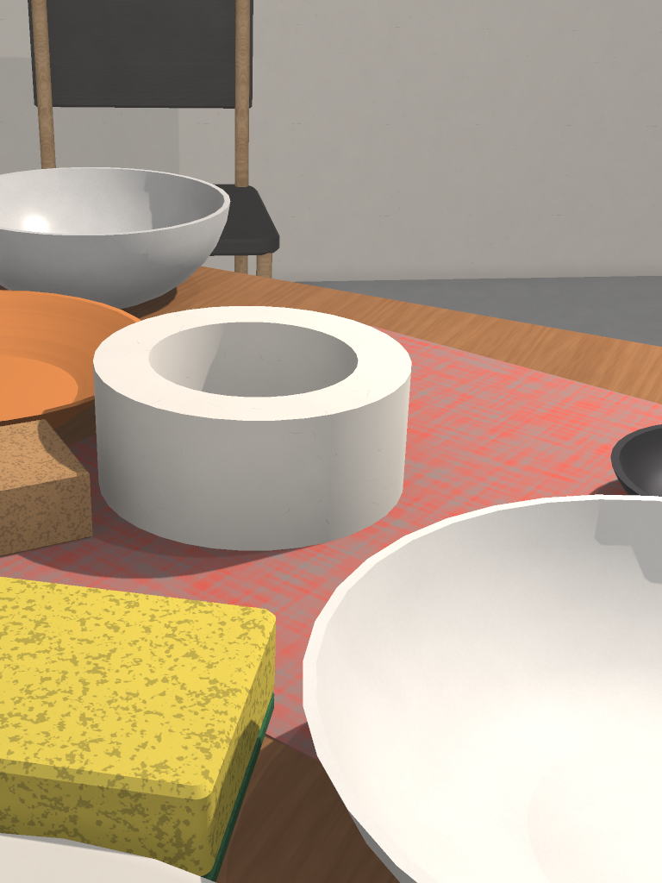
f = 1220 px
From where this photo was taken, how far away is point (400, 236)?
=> Point (400, 236) has a depth from the camera of 343.0 cm.
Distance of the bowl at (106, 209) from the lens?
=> The bowl at (106, 209) appears at a camera distance of 70.4 cm.
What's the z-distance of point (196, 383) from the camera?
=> From the lens, point (196, 383) is about 48.1 cm away.
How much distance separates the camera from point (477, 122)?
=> The camera sees point (477, 122) at a depth of 333.1 cm.
